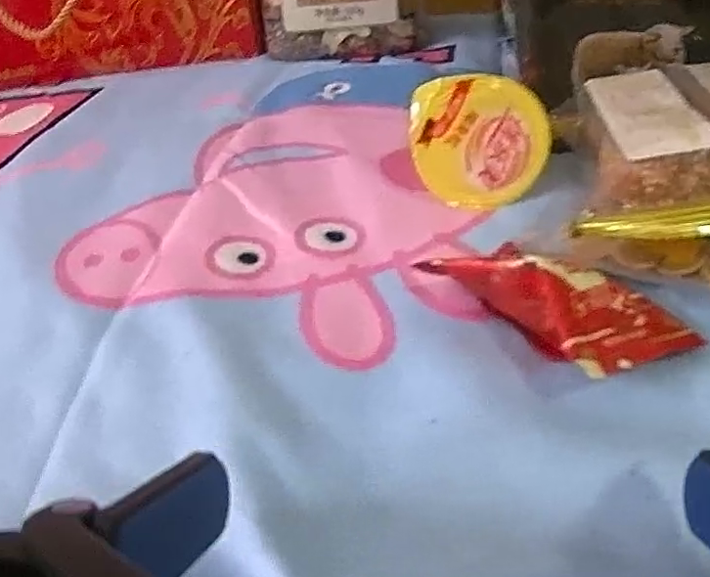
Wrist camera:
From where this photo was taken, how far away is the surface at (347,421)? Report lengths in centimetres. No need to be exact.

18 cm

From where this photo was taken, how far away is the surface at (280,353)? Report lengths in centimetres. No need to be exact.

20 cm

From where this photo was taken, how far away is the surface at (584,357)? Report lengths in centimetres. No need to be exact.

16 cm

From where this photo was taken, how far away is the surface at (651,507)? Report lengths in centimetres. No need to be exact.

15 cm

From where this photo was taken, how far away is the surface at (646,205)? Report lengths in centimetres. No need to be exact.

18 cm

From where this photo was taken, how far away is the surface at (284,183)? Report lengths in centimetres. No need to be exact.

27 cm

